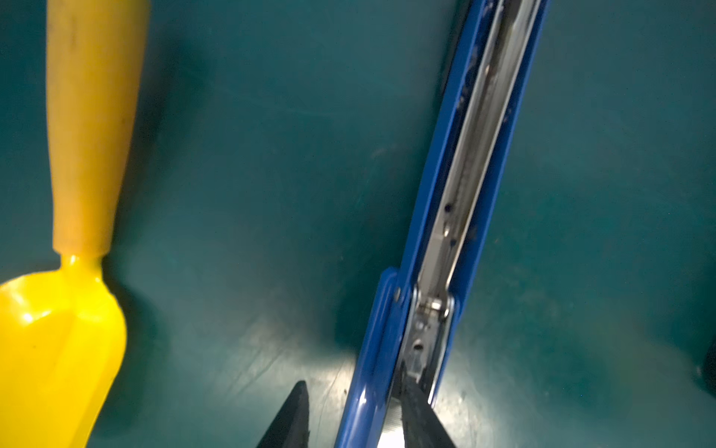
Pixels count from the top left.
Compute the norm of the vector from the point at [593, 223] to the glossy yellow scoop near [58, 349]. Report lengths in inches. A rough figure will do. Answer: 10 in
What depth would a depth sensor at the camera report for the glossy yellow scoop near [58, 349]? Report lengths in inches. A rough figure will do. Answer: 4 in
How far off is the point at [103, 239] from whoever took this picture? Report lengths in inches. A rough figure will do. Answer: 4 in
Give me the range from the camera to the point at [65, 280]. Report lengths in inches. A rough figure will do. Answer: 4 in
